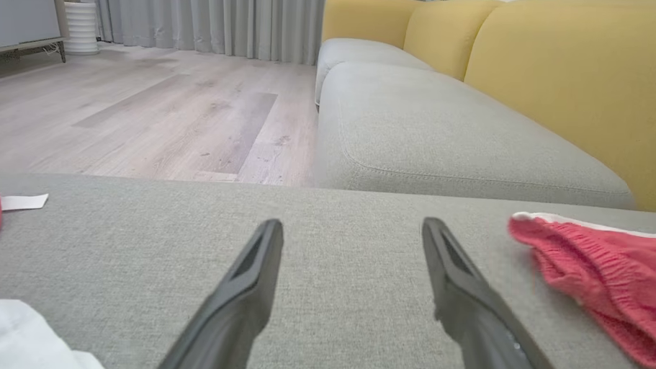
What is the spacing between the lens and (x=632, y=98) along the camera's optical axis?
0.662 meters

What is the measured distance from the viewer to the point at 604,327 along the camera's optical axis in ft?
0.673

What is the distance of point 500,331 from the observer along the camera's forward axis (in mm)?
64

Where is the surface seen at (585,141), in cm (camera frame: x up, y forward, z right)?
(10.0, 77.0, 59.2)

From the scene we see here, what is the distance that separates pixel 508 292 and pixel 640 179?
0.618 m

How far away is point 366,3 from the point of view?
2.529 m

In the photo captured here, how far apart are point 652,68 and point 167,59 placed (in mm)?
3098

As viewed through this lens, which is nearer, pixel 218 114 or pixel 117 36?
pixel 218 114

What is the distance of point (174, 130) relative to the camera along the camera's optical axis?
5.047 feet

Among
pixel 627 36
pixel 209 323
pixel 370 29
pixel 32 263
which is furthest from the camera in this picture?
pixel 370 29

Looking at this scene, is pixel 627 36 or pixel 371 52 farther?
pixel 371 52

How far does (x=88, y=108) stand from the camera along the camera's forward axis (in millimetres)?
1666

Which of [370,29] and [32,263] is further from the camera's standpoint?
[370,29]

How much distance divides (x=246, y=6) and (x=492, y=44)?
2635 millimetres

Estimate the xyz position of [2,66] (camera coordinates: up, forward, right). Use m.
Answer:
(0.708, 2.177, -1.951)

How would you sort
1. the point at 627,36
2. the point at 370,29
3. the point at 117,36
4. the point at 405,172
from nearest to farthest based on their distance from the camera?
the point at 405,172
the point at 627,36
the point at 370,29
the point at 117,36

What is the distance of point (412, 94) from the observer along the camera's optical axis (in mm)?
896

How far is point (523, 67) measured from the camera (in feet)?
3.520

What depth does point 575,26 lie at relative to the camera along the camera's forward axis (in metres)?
0.872

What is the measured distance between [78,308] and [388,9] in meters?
2.726

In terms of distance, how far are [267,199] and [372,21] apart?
100.51 inches

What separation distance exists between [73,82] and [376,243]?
7.718ft

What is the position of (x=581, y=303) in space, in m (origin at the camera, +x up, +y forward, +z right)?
(-0.080, 0.220, 0.171)
